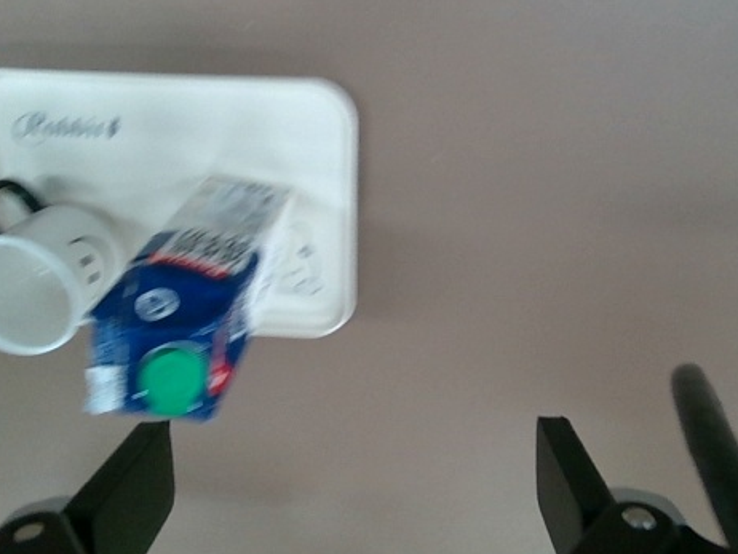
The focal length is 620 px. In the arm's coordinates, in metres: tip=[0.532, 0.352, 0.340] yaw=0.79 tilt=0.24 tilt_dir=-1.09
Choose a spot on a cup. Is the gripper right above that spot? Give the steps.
Cup: pixel (24, 284)
Where the gripper would land: (408, 134)
Gap right in the image ≈ -0.302 m
Gap up in the image ≈ -0.111 m
Image right, in the arm's axes = (cos(yaw), sin(yaw)) = (cos(0.79), sin(0.79)) = (0.704, 0.710)
Image up, in the arm's axes = (-sin(yaw), cos(yaw)) = (-0.710, 0.704)
Move = gap right * image right + gap up * image up = -0.302 * (0.704, 0.710) + (-0.111) * (-0.710, 0.704) = (-0.134, -0.293) m
New position = tip + move = (0.532, 0.352) + (-0.134, -0.293) = (0.398, 0.059) m
Distance to move = sqrt((-0.134)^2 + (-0.293)^2) = 0.322 m
Lined up (within 0.02 m)? 0.322 >= 0.02, so no
